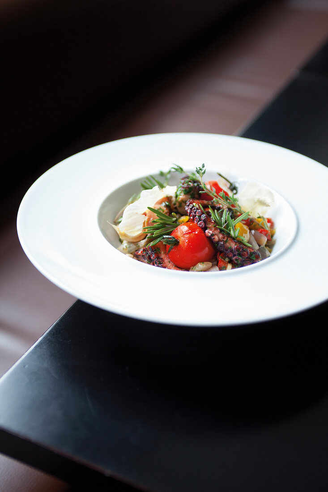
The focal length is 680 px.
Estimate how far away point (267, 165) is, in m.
0.65
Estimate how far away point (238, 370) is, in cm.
48.8
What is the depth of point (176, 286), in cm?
48.8
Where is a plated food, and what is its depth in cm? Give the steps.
Location: (196, 222)
Opposite edges: (113, 222), (273, 222)
Size in the image = 273 − 113 = 160 px
Real size ≈ 13.3 cm
Distance from the camera = focal length × real size ÷ size in the image = 680 × 13.3 ÷ 160 = 56.5 cm
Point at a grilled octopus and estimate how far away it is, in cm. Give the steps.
Location: (220, 237)
Opposite edges: (187, 202), (251, 264)
Size in the image = √((251 − 187)² + (264 − 202)²) = 89 px
Real size ≈ 7.0 cm
Distance from the camera = focal length × real size ÷ size in the image = 680 × 7.0 ÷ 89 = 53.5 cm
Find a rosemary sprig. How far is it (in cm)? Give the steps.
Location: (229, 224)
Opposite edges: (209, 206), (251, 245)
Size in the image = √((251 − 209)² + (245 − 206)²) = 57 px
Real size ≈ 4.5 cm
Distance from the camera = focal length × real size ÷ size in the image = 680 × 4.5 ÷ 57 = 53.7 cm
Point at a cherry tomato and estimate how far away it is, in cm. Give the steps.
Location: (190, 246)
Opposite edges: (187, 269), (193, 222)
Size in the image = √((193 − 187)² + (269 − 222)²) = 47 px
Real size ≈ 3.8 cm
Distance from the camera = focal length × real size ÷ size in the image = 680 × 3.8 ÷ 47 = 55.0 cm
